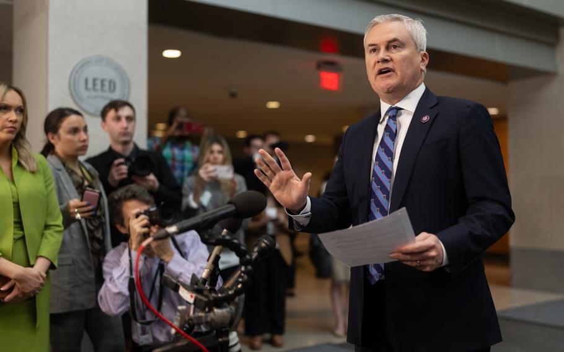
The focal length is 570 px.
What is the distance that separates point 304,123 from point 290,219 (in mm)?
11388

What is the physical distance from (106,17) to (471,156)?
9.77ft

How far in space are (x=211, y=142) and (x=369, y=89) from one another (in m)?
5.10

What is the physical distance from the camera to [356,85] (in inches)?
330

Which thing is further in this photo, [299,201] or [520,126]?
[520,126]

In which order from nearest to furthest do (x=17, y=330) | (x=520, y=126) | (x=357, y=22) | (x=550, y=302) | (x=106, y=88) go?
1. (x=17, y=330)
2. (x=106, y=88)
3. (x=357, y=22)
4. (x=550, y=302)
5. (x=520, y=126)

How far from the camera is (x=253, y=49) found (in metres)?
6.38

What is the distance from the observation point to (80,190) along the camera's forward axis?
2.94 metres

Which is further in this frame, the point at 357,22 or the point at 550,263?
the point at 550,263

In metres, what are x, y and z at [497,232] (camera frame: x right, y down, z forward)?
(0.54, 0.14, 1.41)

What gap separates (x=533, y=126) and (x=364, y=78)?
2.30 metres

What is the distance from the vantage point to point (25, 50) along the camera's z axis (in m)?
3.89

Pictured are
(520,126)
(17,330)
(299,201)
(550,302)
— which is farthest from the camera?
(520,126)

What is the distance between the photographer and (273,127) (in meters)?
13.5

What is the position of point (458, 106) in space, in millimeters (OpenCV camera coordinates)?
(482, -191, 1554)

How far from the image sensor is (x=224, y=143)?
411cm

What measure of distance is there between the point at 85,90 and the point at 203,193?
100 cm

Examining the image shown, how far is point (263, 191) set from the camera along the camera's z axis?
4547 mm

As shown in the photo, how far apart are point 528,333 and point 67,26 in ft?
13.1

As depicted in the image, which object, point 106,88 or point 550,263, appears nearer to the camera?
point 106,88

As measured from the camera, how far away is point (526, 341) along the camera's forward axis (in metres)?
4.08

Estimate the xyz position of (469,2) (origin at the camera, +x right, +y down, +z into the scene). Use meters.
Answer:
(1.97, -1.82, 5.96)

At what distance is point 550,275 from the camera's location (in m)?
7.03
